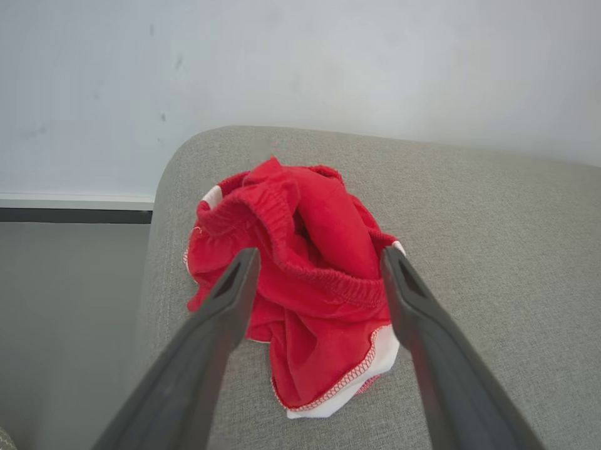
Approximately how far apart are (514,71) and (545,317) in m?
0.443

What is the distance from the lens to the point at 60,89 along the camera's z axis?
468 millimetres

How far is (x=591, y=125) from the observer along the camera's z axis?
1.780 feet

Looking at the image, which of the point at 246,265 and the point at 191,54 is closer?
the point at 246,265

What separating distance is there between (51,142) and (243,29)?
14.30 inches

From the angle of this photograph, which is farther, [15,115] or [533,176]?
[15,115]

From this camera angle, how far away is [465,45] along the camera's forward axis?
0.443 meters

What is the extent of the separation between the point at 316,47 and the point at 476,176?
286 millimetres

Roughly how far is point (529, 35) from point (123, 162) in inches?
26.79

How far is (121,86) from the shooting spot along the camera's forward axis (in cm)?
47.2

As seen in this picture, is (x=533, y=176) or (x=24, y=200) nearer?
(x=533, y=176)

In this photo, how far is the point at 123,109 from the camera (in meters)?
0.495

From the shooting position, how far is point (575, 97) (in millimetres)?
500

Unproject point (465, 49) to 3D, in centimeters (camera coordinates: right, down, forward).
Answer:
(24.7, -26.5, 44.5)

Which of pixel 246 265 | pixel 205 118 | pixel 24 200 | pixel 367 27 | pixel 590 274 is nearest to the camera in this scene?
pixel 246 265

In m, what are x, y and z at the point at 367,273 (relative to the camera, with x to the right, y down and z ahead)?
(0.030, 0.022, 0.134)

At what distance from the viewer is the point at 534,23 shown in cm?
41.7

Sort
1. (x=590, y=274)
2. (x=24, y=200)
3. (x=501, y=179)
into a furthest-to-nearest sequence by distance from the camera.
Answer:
1. (x=24, y=200)
2. (x=501, y=179)
3. (x=590, y=274)

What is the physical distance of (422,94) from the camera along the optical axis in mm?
495

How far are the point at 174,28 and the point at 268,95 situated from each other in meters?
0.143

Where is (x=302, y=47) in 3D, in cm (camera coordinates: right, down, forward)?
(0.5, -24.8, 44.3)

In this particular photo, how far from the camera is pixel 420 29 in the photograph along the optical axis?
0.428 metres

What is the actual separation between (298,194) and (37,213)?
678 millimetres
